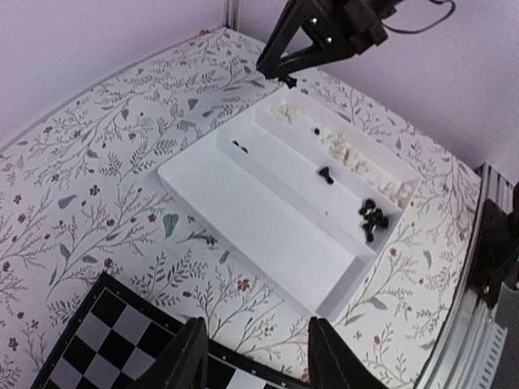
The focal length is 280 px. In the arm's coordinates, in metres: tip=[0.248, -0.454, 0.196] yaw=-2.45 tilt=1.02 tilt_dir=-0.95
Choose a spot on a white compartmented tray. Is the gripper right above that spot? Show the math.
White compartmented tray: at (290, 226)
Going straight down, the gripper lands at: (235, 342)
Offset right in the picture ≈ 0.063 m
Offset up in the picture ≈ 0.137 m
Picture right, in the arm's axes = (cos(yaw), sin(yaw)) = (cos(-2.45), sin(-2.45)) = (-0.770, -0.638)
Picture up, in the arm's axes = (-sin(yaw), cos(yaw)) = (0.638, -0.770)
Move = offset right × picture right + offset up × picture up = 0.063 × (-0.770, -0.638) + 0.137 × (0.638, -0.770) = (0.039, -0.146) m
Target = tip + move = (0.248, -0.454) + (0.039, -0.146) = (0.287, -0.600) m
Length of the move = √(0.039² + (-0.146)²) = 0.151 m
Lined up (within 0.02 m)? 0.151 ≥ 0.02, so no
